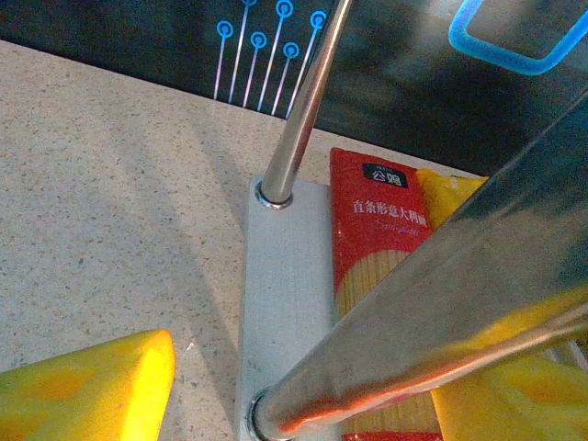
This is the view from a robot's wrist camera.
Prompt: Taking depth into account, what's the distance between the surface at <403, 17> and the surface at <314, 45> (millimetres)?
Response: About 94 mm.

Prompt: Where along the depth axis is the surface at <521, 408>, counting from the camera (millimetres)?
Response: Its depth is about 57 mm.

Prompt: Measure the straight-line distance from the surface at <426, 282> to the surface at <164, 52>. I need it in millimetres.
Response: I'd say 425 mm.

